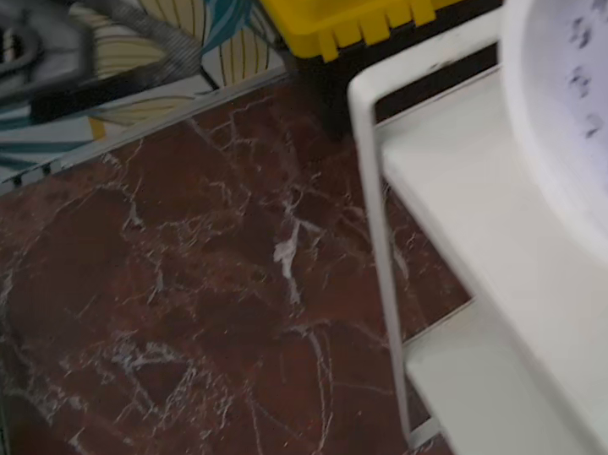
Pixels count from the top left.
Q1. Let me know the depth of point (508,209).
A1. 16.5 cm

Q2. the depth at point (53,157)?
A2. 77.7 cm

Q3. How far is point (66,281) from where the picture was taken?
A3. 61.4 cm

Q4. Is point (119,141) in front of point (67,370), as seen from the camera?
A4. No

Q5. From where the camera sits, does point (536,452) lie nearer than point (541,106)?
A5. No

